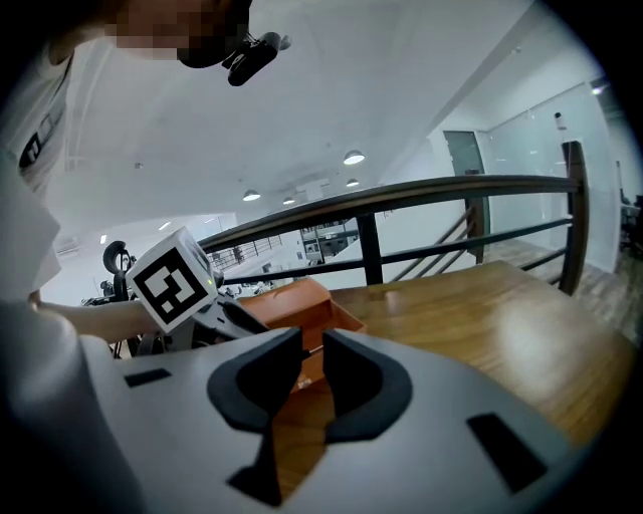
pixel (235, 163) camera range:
305 centimeters
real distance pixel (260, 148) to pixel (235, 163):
73 centimeters
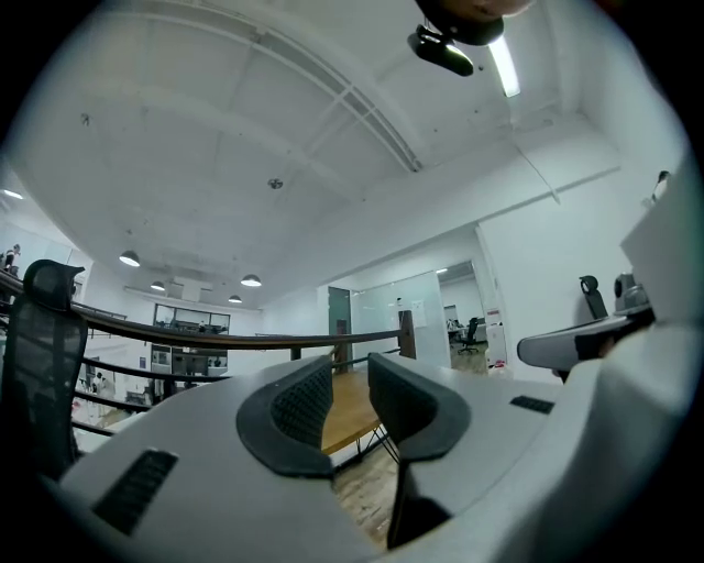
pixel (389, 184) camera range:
244 centimeters
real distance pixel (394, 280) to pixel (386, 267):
43 centimeters
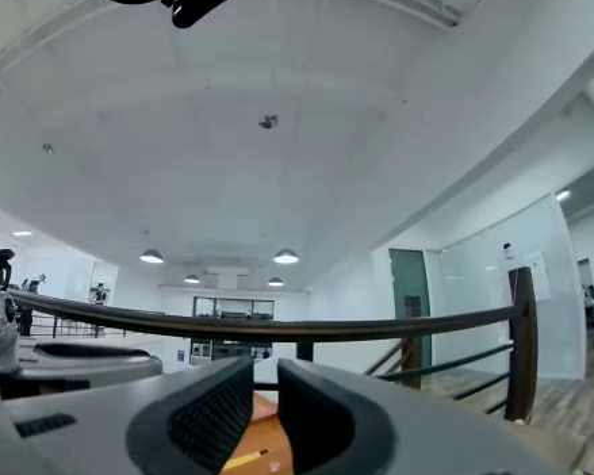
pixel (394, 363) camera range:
190 centimeters
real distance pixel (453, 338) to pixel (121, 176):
610 centimeters
